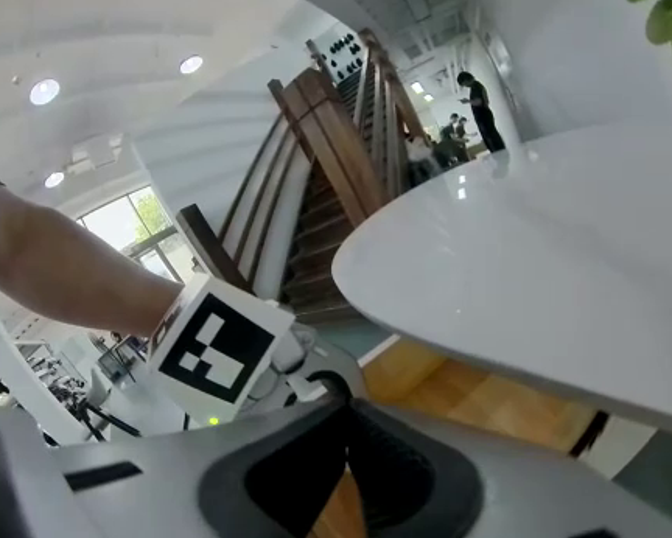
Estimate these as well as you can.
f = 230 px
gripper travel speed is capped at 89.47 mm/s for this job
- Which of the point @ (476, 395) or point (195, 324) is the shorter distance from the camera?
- Point (195, 324).
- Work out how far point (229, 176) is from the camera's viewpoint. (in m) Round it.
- 2.1 meters.
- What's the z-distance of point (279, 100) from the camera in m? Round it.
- 2.9 meters.
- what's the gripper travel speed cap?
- 89.47 mm/s
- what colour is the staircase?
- brown
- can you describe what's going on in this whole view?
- it's a tilted, wide-angle indoor view with a gripper at the bottom and someone's arm reaching in from the left by a cube with a black and white marker. a glossy white table fills the right side, and a wooden staircase rises behind it. a few people are in the background, and there are round ceiling lights and a window on the left.
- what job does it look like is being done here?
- someone seems to be handling a gripper next to a white table, but the exact task isn't clear.
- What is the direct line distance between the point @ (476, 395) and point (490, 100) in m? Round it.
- 4.7 meters.
